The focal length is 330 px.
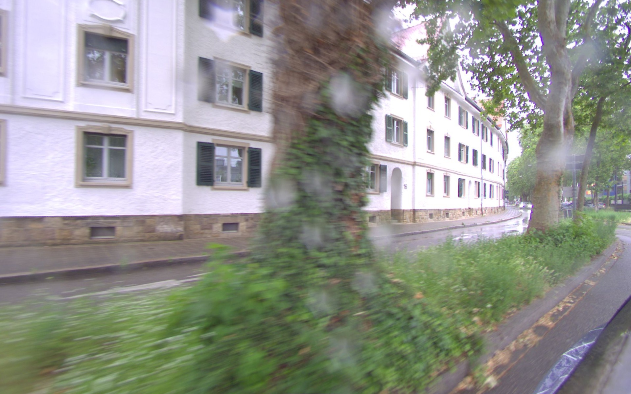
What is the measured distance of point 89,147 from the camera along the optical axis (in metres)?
10.5

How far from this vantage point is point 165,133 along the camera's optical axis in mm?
10891

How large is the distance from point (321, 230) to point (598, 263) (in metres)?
9.82

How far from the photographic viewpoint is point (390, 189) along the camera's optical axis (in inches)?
761

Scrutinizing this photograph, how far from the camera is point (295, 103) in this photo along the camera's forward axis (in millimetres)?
2960

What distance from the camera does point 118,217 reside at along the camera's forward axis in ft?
33.6

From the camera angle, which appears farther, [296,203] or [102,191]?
[102,191]

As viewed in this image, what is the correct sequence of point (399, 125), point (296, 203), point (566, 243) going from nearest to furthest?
1. point (296, 203)
2. point (566, 243)
3. point (399, 125)

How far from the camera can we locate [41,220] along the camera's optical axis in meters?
9.46

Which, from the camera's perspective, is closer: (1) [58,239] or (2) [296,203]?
(2) [296,203]

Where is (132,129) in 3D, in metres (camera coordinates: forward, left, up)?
(10.49, 5.74, 1.96)

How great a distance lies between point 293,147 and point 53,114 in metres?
10.1

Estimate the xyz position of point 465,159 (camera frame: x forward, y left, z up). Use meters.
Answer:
(29.04, -13.69, 2.90)

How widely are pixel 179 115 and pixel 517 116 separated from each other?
56.5 ft

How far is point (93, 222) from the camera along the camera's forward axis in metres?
9.98

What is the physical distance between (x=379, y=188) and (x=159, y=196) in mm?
11736

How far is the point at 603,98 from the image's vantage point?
1377 centimetres

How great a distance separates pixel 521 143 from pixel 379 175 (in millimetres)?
63564

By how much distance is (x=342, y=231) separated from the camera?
1461 centimetres

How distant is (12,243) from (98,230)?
2039mm

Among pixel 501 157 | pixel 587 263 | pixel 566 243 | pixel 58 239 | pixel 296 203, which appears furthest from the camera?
pixel 501 157

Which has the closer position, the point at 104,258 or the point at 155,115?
the point at 104,258

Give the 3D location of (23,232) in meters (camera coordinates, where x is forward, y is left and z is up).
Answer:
(9.28, 8.17, -1.07)
